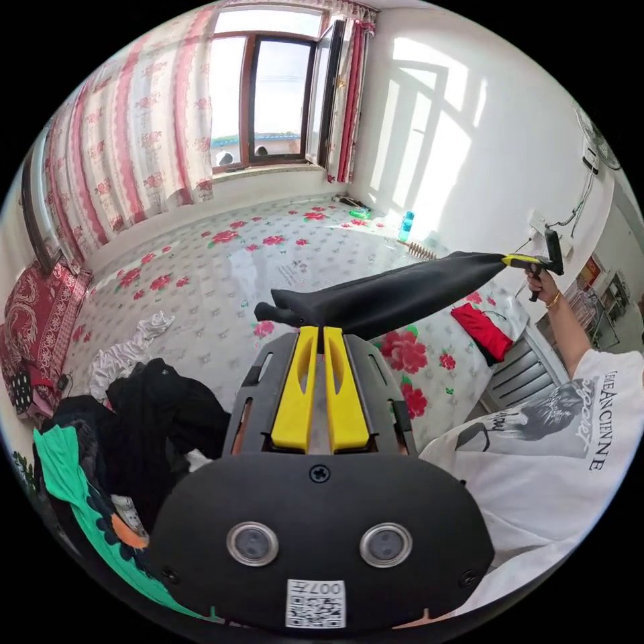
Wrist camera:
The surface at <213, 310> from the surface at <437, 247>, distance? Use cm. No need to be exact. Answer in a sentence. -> The estimated distance from the surface at <437, 247> to the surface at <213, 310> is 141 centimeters.
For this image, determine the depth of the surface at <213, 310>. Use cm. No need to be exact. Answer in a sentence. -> The range from the camera to the surface at <213, 310> is 68 centimeters.
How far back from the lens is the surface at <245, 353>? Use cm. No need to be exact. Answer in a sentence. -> The scene depth at the surface at <245, 353> is 58 centimeters.
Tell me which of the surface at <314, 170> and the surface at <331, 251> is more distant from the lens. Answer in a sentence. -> In terms of distance to the camera, between the surface at <314, 170> and the surface at <331, 251> the larger belongs to the surface at <314, 170>.
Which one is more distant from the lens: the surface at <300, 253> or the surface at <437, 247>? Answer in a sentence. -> Between the surface at <437, 247> and the surface at <300, 253>, the one that lies farther from the camera is the surface at <437, 247>.
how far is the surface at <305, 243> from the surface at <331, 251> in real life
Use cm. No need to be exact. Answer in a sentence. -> The actual distance between the surface at <331, 251> and the surface at <305, 243> is close to 16 centimeters.
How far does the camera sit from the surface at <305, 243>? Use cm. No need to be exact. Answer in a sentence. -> Along the camera's viewing axis, the surface at <305, 243> is 103 centimeters out.
